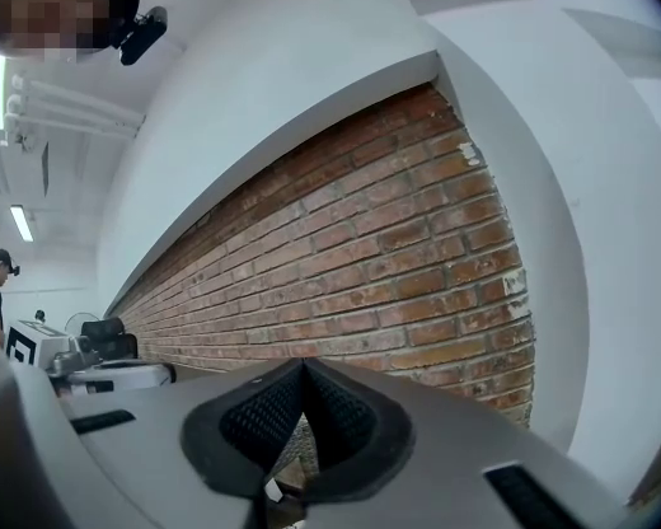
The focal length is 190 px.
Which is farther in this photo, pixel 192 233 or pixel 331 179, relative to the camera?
pixel 192 233

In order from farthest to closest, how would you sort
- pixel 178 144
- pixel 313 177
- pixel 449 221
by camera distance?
pixel 178 144 → pixel 313 177 → pixel 449 221

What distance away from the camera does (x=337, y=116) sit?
44.5 cm

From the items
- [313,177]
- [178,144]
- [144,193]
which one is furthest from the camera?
[144,193]

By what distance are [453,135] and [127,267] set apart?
1.953 meters

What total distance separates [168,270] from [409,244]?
1275 mm

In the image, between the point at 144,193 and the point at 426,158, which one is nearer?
the point at 426,158

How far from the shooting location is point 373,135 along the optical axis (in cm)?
47.6

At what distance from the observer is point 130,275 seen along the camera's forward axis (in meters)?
0.970

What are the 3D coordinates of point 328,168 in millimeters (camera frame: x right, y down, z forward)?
(-1, -280, 529)

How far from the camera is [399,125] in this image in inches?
17.63

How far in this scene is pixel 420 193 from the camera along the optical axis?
44.1cm

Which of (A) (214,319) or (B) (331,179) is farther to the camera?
(A) (214,319)

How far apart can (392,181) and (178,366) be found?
4.766 ft

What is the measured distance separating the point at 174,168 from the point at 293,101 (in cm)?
64.1

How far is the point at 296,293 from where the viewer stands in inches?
22.70

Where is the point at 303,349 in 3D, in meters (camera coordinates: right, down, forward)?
(-0.082, 0.266, 0.570)

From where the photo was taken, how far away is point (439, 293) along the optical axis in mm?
429

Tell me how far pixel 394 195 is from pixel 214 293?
784 mm

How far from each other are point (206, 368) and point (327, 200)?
985mm

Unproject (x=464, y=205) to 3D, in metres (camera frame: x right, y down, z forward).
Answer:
(0.316, -0.137, 0.403)

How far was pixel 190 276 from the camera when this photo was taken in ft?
2.715

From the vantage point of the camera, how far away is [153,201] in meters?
0.739
